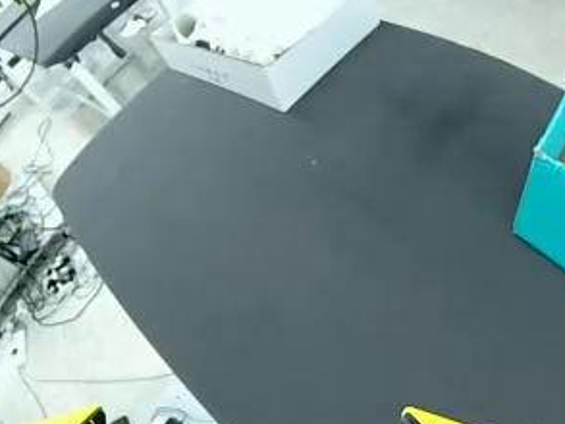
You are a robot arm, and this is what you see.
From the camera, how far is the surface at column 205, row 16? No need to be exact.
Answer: 820 millimetres
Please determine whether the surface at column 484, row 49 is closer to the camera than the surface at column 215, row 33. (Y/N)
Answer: N
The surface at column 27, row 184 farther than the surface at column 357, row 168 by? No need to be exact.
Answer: 1603 millimetres
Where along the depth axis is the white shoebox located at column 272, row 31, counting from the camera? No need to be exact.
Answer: 723 millimetres
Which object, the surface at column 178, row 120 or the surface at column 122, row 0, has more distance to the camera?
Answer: the surface at column 122, row 0
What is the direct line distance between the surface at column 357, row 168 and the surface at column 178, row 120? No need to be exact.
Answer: 381 millimetres
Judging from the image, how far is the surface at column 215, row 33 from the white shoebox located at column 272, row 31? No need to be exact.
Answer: 107 millimetres
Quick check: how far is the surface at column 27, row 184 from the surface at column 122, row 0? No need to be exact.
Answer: 1352 millimetres
